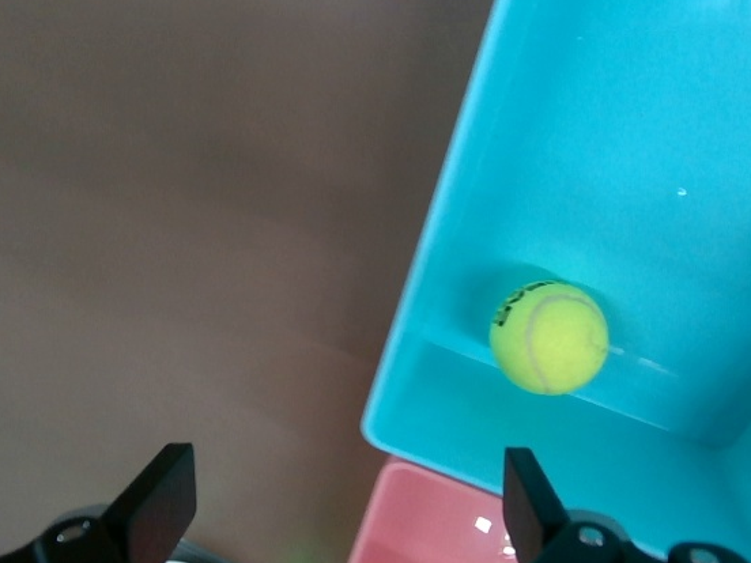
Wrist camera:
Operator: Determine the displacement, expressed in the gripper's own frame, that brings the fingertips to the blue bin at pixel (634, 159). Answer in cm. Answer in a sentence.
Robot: Measured from the fingertips in the tool frame, the blue bin at pixel (634, 159) lies 14.2 centimeters to the right, 10.3 centimeters up and 12.4 centimeters forward.
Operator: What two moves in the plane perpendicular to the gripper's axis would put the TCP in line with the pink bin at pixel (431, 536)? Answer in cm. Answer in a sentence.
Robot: The alignment correction needed for the pink bin at pixel (431, 536) in the gripper frame is 4.9 centimeters to the right and 19.2 centimeters down.
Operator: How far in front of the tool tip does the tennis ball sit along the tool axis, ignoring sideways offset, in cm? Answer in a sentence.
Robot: The remaining forward travel before the fingers are even with the tennis ball is 10.0 centimeters.
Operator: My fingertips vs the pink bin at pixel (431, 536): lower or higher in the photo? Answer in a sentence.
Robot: In the photo, the fingertips appear higher than the pink bin at pixel (431, 536).
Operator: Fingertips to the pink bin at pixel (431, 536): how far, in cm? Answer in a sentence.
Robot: The pink bin at pixel (431, 536) lies roughly 31.7 centimeters from the fingertips.
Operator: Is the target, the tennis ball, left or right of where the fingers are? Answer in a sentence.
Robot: Compared with the jaws, the tennis ball is off to the right.
